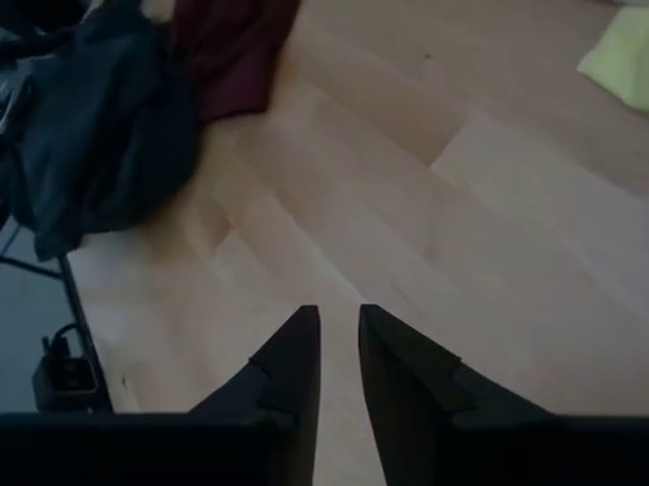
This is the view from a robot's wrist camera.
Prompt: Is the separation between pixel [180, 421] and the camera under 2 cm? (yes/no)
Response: no

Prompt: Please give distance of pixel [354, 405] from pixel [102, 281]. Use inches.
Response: Close to 13.4 in.

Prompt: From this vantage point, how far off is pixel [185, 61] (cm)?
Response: Estimated at 45.1 cm.

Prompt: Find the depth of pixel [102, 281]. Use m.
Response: 0.465 m from the camera.

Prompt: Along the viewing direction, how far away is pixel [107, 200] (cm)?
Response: Roughly 37.7 cm from the viewpoint.

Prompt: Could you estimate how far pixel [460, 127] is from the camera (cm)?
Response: Roughly 27.1 cm.

